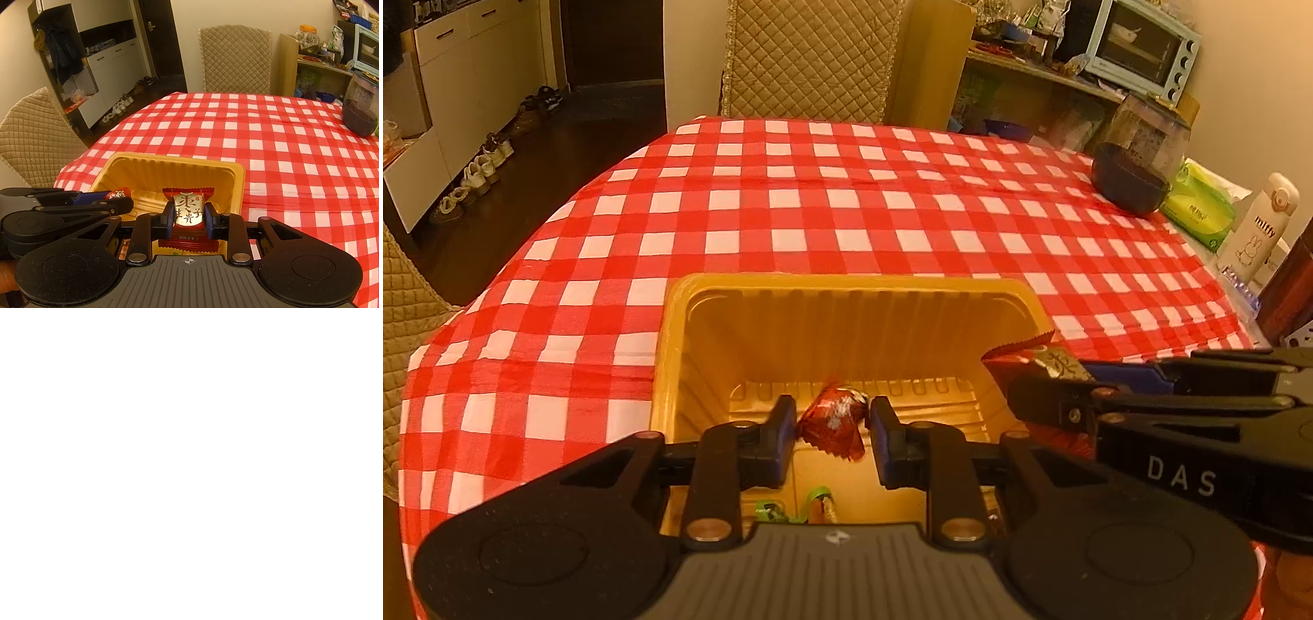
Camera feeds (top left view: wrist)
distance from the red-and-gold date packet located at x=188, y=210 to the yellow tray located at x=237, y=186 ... 9.7 centimeters
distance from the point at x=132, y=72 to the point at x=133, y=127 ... 255.6 centimeters
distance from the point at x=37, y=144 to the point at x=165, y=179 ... 78.4 centimeters
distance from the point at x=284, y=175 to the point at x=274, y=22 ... 115.8 centimeters
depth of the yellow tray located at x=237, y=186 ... 20.9 centimeters
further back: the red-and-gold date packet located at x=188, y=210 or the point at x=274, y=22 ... the point at x=274, y=22
